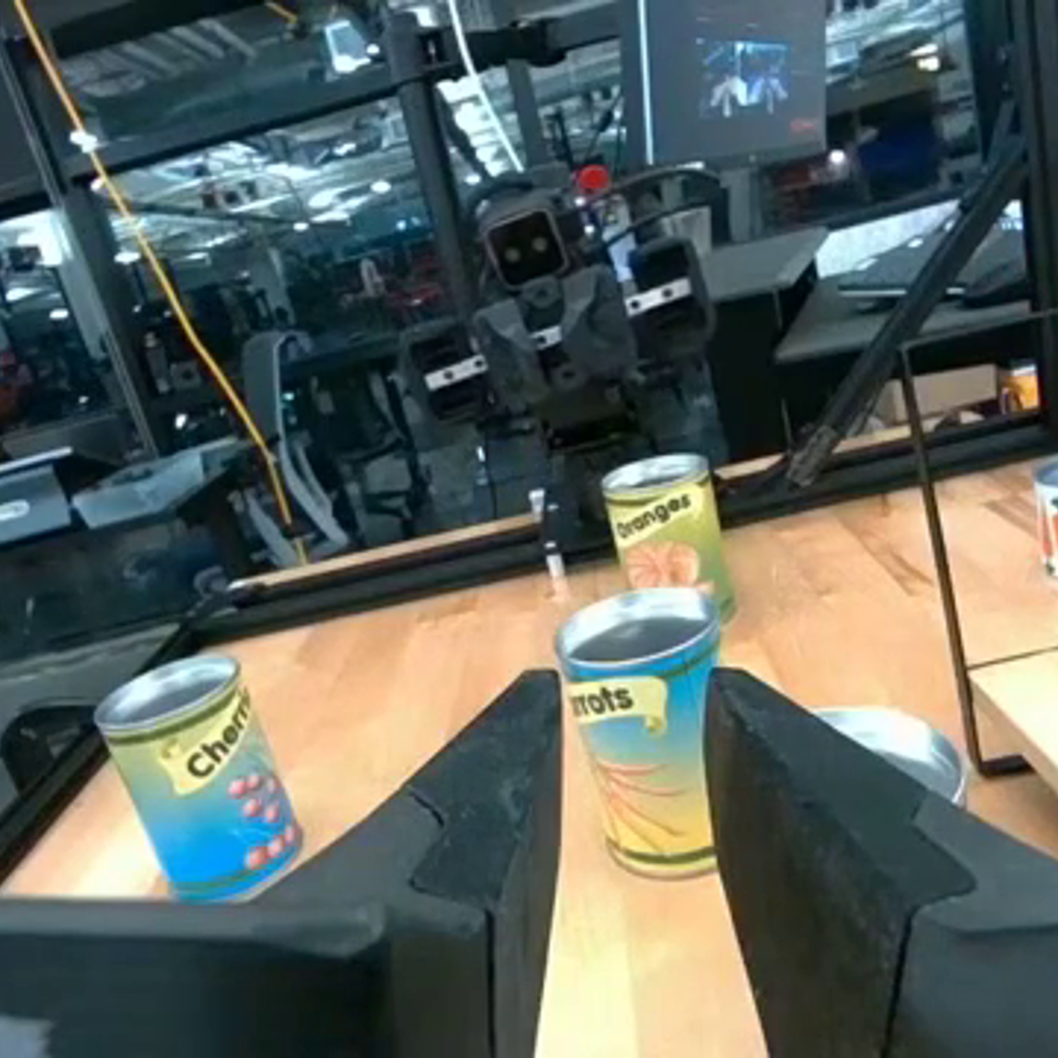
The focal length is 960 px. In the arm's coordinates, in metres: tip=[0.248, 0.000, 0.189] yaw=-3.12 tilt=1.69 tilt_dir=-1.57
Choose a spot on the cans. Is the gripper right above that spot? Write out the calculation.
Cans: pixel (645, 730)
Where the gripper would land: below the image
Offset right in the image ≈ 0.004 m
Offset up in the image ≈ 0.227 m
Image right, in the arm's axes = (cos(yaw), sin(yaw)) = (cos(-3.12), sin(-3.12)) = (-1.000, -0.022)
Image up, in the arm's axes = (-sin(yaw), cos(yaw)) = (0.022, -1.000)
Move = offset right × image right + offset up × image up = 0.004 × (-1.000, -0.022) + 0.227 × (0.022, -1.000) = (0.001, -0.227) m
Goal = tip + move = (0.248, 0.000) + (0.001, -0.227) = (0.249, -0.227) m
Distance to move = √(0.001² + (-0.227)²) = 0.227 m
Lined up (within 0.02 m)? 0.227 ≥ 0.02, so no
